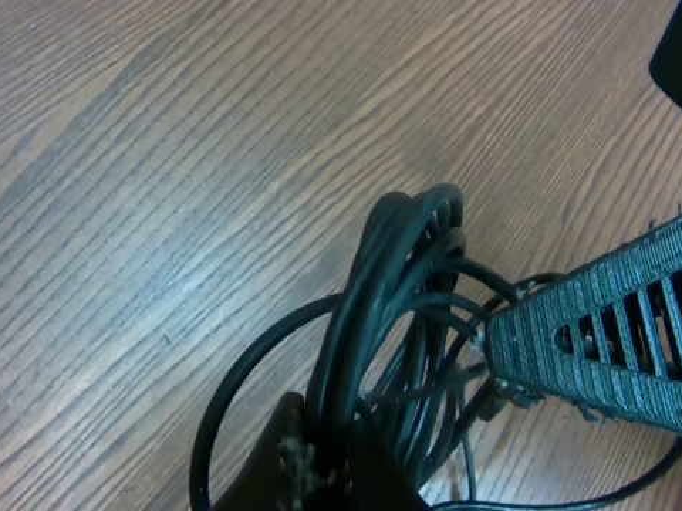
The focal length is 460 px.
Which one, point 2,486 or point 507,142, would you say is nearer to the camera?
point 2,486

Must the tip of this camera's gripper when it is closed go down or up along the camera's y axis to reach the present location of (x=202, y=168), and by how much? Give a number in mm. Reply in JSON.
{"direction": "up", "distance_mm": 88}

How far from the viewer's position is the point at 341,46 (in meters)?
0.331

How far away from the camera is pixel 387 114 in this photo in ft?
1.073

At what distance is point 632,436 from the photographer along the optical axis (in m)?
0.318

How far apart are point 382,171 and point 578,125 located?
0.179 metres

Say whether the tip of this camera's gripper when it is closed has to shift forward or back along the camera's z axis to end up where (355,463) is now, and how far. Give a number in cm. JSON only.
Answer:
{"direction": "back", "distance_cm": 2.8}

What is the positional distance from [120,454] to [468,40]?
0.369 metres

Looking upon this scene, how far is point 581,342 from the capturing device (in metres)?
0.103

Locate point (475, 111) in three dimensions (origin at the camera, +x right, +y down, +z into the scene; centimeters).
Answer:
(10.1, -10.8, 34.8)

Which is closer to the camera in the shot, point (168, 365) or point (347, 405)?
point (347, 405)

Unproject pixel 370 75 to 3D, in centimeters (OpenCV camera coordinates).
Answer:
(2.1, -12.9, 33.1)

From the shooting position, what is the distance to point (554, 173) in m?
0.354

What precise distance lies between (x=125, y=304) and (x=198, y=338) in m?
0.044

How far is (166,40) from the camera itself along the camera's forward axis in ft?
0.972

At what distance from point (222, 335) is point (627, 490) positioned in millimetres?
285

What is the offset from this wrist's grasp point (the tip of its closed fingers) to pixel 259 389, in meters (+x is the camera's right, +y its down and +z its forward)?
(-0.044, 0.042, 0.166)

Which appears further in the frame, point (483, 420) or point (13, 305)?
point (483, 420)

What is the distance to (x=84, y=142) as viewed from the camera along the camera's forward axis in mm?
268

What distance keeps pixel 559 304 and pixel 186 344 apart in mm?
207

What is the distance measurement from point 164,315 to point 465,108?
0.840ft

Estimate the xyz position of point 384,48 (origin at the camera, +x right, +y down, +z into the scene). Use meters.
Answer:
(0.032, -0.152, 0.340)

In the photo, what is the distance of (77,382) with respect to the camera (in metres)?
0.238

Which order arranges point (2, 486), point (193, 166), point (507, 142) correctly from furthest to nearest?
point (507, 142), point (193, 166), point (2, 486)

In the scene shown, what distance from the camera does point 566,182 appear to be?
1.165 feet

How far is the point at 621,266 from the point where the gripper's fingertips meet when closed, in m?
0.071

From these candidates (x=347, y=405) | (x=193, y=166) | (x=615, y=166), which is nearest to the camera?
(x=347, y=405)
